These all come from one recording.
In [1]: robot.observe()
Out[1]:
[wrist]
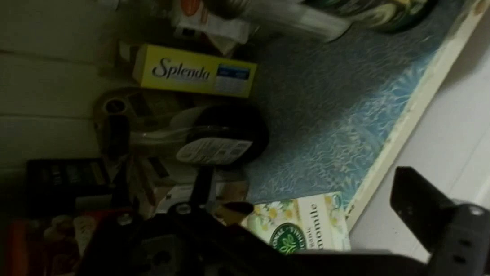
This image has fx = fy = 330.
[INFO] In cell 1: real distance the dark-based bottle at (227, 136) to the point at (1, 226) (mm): 312
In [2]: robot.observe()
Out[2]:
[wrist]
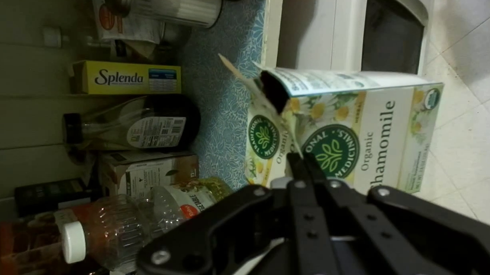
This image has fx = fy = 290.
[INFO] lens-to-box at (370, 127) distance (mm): 179
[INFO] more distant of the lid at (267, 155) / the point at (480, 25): point at (480, 25)
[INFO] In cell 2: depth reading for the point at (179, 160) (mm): 470
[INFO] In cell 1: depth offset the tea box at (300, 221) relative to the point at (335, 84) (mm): -47
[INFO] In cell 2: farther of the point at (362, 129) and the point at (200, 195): point at (200, 195)
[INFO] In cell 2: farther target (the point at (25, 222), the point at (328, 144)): point at (25, 222)
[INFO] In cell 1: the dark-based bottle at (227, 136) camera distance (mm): 371
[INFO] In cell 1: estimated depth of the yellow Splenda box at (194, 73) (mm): 384
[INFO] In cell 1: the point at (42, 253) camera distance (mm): 330
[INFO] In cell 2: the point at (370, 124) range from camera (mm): 178
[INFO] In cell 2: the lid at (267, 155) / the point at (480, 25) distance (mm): 505
